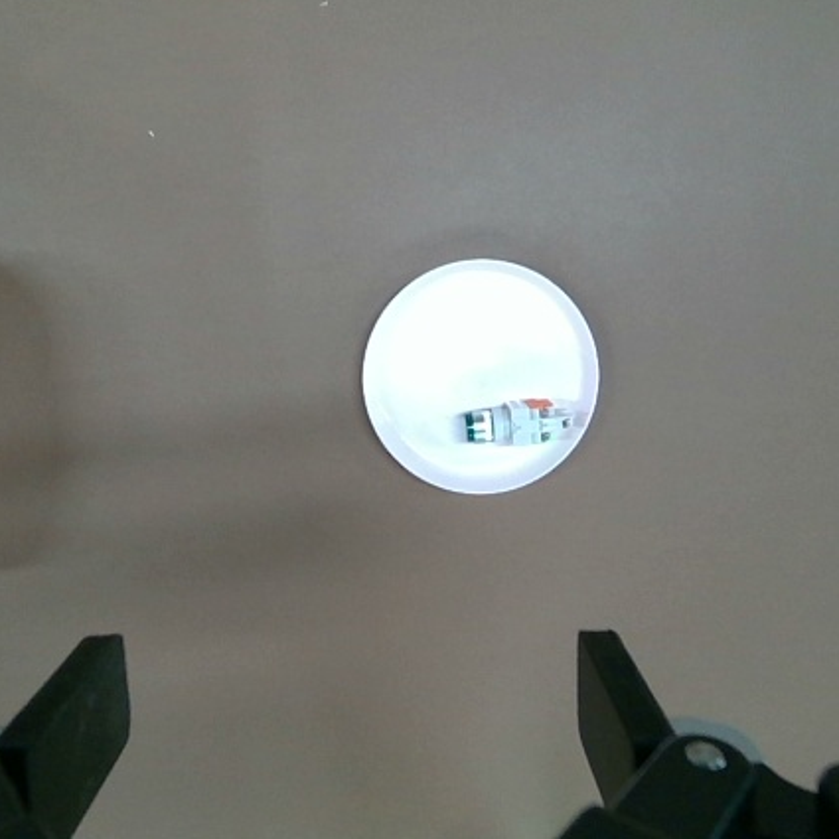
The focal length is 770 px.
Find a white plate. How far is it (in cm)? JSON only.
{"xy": [480, 334], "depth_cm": 60.8}
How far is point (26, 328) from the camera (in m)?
0.611
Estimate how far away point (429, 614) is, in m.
0.634
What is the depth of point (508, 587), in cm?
63.1
